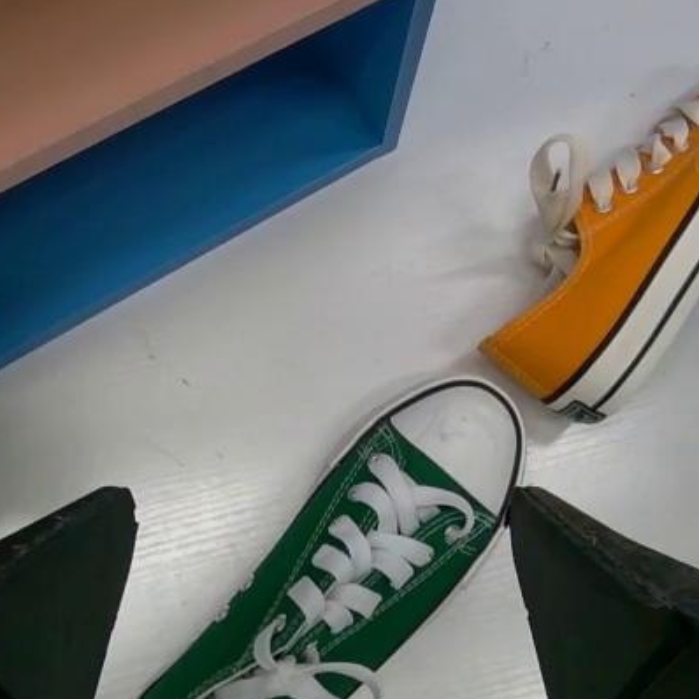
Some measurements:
[request] If you numbered the green sneaker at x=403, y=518 and the orange shoe from left to right, which would get number 1: the orange shoe or the green sneaker?
[reply] the green sneaker
[request] If arms enter from the left and right edges of the photo and the nearer arm always does the grasp, should the left arm take the orange shoe?
[reply] no
[request] Cropping slivers off the image's upper edge, which object is lost sooner, the orange shoe or the green sneaker?
[reply] the orange shoe
